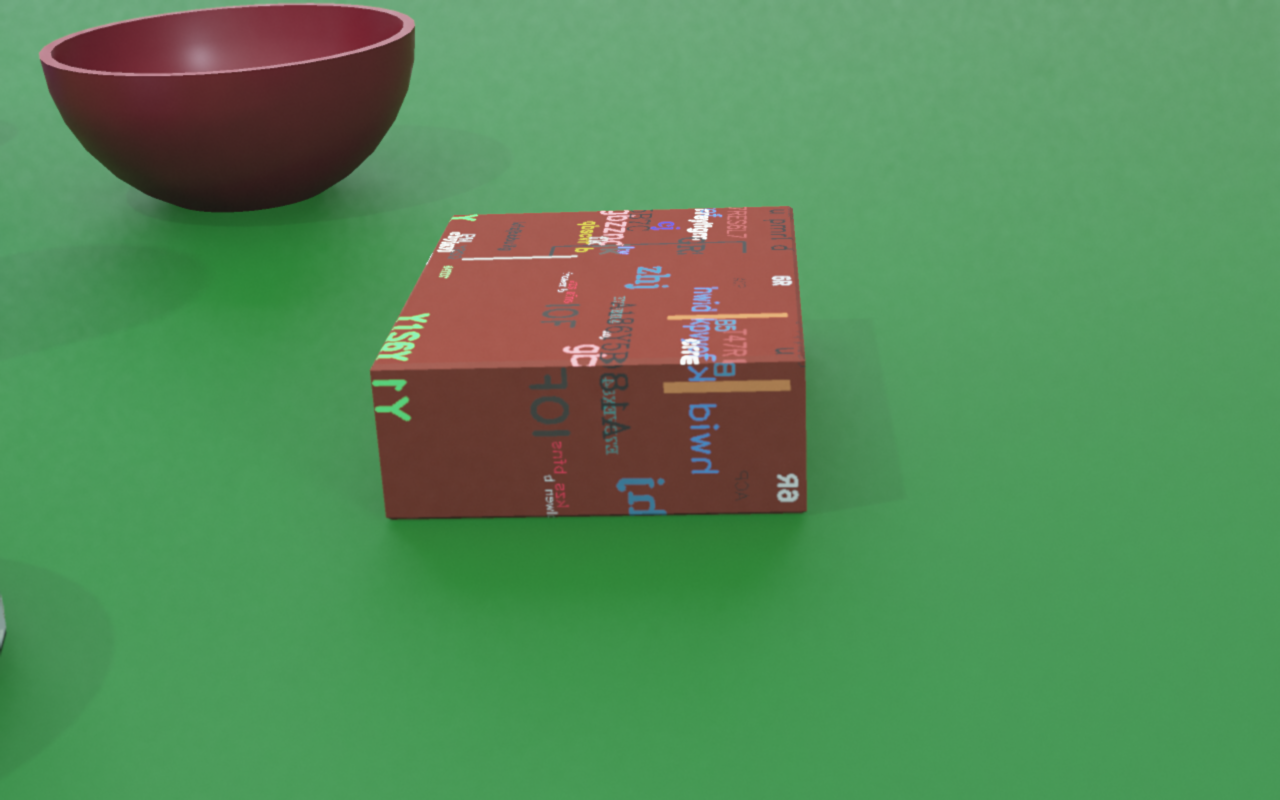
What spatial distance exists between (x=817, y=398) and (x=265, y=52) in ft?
0.86

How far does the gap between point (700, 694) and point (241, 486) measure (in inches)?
4.32

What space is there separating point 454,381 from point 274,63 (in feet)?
0.90

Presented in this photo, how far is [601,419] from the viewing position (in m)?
0.29

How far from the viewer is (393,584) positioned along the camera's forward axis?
0.921 ft

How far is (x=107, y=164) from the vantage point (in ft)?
1.55

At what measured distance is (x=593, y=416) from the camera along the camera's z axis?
11.50 inches

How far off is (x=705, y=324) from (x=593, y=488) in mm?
34

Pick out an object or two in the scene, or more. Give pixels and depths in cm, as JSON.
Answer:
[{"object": "bowl", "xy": [238, 112], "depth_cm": 44.7}]

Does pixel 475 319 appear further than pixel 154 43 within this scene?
No

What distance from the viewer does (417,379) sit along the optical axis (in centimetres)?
29.1

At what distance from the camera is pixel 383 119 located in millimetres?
481

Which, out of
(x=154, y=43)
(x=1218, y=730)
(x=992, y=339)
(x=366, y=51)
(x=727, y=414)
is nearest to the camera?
(x=1218, y=730)

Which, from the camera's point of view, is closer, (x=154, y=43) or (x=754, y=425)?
(x=754, y=425)

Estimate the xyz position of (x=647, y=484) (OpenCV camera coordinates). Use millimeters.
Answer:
(1, 14, 296)

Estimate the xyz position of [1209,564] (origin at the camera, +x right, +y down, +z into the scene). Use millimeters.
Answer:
(88, 25, 275)

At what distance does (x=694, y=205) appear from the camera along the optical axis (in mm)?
470

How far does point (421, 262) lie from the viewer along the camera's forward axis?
0.43 metres
